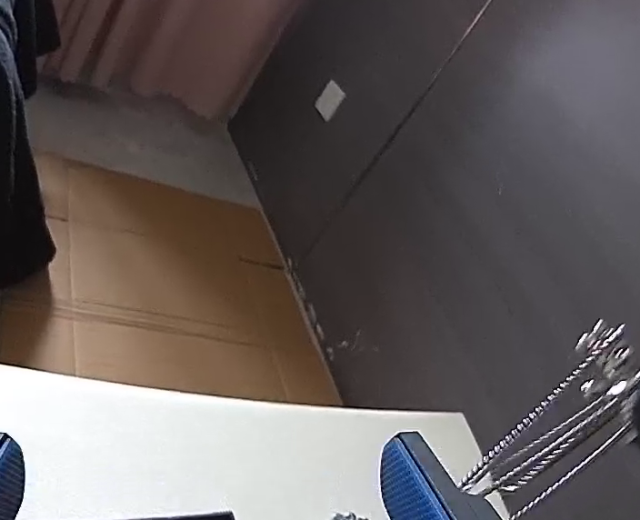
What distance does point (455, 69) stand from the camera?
108.2 cm

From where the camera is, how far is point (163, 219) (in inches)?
49.01

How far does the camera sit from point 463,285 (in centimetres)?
97.6

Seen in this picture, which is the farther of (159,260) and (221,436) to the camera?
(159,260)

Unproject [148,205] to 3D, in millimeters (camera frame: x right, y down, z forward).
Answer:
(-396, -131, 1258)

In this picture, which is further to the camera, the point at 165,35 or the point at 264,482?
the point at 165,35

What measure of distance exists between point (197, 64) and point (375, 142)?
63.7cm

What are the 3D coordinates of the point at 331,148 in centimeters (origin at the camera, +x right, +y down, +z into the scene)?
(3.3, -27.0, 135.0)

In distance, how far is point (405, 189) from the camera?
3.723 ft

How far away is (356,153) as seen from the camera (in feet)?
4.19

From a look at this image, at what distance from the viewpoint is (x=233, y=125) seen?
5.751 ft

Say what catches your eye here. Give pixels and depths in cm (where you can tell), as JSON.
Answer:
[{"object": "chain", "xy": [559, 430]}, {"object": "cream table", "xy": [195, 439], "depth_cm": 32.8}, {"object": "dark wardrobe", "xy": [605, 112], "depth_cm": 80.7}]

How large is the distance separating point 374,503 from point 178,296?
2.579ft

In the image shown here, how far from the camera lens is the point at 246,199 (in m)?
1.53

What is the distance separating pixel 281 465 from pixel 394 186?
877 mm

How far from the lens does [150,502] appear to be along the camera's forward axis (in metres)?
0.28

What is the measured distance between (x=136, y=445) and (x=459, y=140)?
35.45 inches

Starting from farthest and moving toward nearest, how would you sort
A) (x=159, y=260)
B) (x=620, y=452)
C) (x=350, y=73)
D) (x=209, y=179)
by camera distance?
(x=209, y=179), (x=350, y=73), (x=159, y=260), (x=620, y=452)
